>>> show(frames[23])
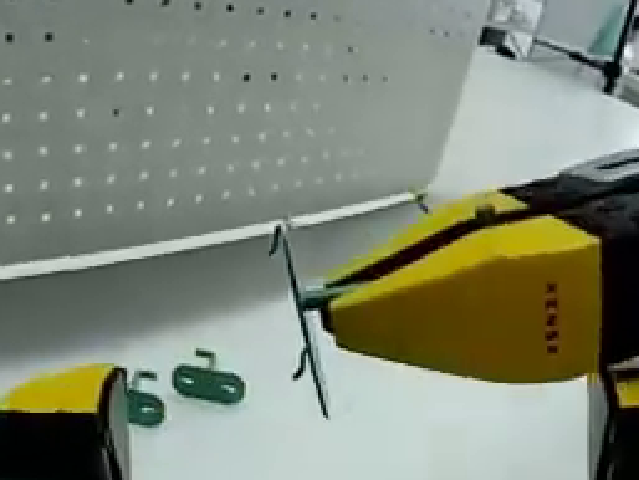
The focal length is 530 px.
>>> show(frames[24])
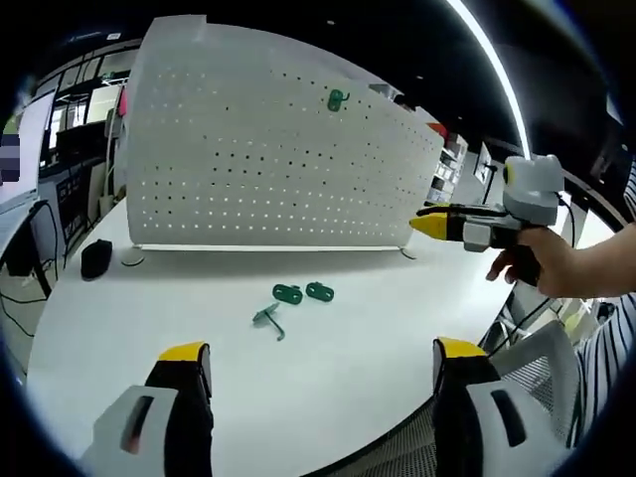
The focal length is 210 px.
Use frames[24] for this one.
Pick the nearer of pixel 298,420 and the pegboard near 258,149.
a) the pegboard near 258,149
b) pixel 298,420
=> b
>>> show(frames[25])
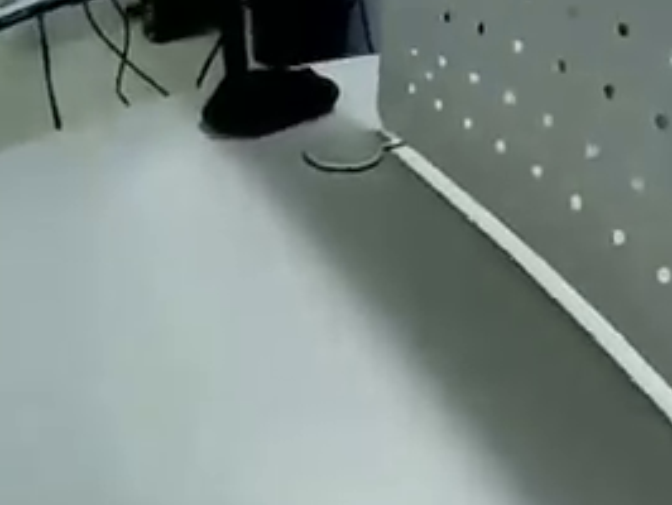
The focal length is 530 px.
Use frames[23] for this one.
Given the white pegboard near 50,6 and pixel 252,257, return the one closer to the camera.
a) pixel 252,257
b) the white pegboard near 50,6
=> b
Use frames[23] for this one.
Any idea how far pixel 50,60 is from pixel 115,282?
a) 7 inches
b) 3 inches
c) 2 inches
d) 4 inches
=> a
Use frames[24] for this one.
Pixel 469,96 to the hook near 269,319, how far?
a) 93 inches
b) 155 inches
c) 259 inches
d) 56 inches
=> b
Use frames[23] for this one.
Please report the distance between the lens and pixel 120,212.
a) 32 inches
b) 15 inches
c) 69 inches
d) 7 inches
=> b
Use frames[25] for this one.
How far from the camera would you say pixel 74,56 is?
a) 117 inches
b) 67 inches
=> a
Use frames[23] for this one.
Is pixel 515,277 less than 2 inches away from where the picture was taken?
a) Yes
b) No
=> b
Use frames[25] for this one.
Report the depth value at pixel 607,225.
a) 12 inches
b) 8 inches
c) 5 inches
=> b
